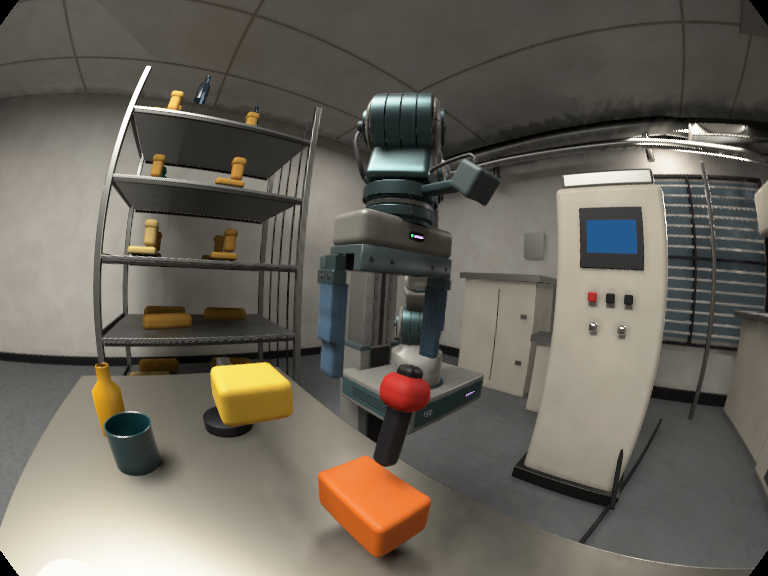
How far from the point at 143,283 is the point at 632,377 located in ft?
14.319

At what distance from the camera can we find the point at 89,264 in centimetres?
194.0

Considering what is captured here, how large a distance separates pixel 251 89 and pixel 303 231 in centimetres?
225.3

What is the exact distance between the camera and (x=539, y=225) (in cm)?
339.3

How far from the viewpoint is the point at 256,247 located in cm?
342.4

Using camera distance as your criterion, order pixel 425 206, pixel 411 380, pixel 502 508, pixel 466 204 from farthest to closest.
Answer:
pixel 466 204 > pixel 502 508 > pixel 411 380 > pixel 425 206

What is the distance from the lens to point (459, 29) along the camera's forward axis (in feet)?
5.356

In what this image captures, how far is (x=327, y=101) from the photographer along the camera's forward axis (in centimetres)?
295.7

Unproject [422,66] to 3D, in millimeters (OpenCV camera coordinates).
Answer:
(395, -2275, 2233)

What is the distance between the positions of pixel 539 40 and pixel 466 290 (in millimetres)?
2846

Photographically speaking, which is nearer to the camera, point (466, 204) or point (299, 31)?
point (299, 31)

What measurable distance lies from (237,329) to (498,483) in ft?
7.000

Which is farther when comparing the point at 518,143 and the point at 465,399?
the point at 518,143

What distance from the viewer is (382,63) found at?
222.8 cm

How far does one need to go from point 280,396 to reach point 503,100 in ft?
11.927

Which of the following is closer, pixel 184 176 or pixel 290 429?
pixel 290 429

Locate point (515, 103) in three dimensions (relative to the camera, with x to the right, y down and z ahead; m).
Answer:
(1.580, -2.217, 2.600)

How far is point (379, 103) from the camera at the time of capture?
0.713 ft

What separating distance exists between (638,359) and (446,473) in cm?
128.2

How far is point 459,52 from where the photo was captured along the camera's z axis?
194.2cm

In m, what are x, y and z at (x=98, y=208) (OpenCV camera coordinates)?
(-3.332, -0.928, 1.951)

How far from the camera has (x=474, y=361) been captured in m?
3.114

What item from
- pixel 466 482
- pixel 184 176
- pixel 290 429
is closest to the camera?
pixel 290 429
